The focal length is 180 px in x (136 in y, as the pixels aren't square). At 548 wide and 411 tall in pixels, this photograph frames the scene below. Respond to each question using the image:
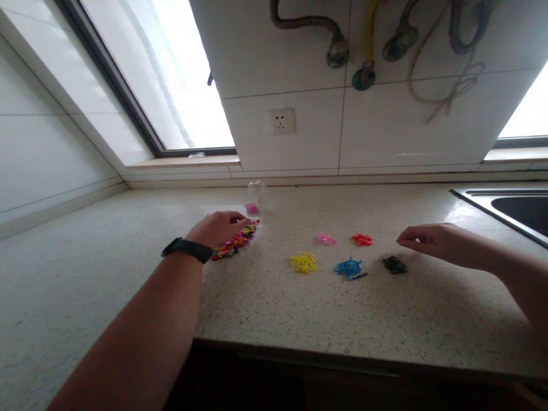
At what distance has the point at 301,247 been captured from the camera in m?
0.368

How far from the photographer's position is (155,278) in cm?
27.0

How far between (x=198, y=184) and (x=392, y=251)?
772 mm

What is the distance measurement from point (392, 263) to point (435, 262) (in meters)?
0.072

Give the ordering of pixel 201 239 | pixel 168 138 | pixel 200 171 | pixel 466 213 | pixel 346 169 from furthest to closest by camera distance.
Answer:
pixel 168 138 → pixel 200 171 → pixel 346 169 → pixel 466 213 → pixel 201 239

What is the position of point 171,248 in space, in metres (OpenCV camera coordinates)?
(-0.157, 0.089, 0.297)

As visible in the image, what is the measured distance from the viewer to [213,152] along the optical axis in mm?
840

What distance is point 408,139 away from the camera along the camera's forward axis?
498 mm

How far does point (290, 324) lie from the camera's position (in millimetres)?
240

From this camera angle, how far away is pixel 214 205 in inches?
23.96

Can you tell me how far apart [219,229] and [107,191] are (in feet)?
2.687

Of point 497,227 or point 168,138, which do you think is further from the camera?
point 168,138

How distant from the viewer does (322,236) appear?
381mm

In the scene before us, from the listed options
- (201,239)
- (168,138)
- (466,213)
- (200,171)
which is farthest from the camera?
(168,138)

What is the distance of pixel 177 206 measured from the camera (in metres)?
0.641

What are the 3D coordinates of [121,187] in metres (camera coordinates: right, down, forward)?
(-0.674, -0.107, 0.870)

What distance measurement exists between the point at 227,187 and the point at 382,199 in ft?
1.923

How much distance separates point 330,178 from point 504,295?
1.740 ft

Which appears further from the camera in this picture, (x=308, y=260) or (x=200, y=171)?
(x=200, y=171)

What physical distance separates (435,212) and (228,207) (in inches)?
22.64

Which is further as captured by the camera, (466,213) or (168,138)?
(168,138)

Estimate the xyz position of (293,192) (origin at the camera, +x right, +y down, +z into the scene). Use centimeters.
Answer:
(7.3, -6.1, 62.5)

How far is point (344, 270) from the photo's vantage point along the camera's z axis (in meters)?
0.297
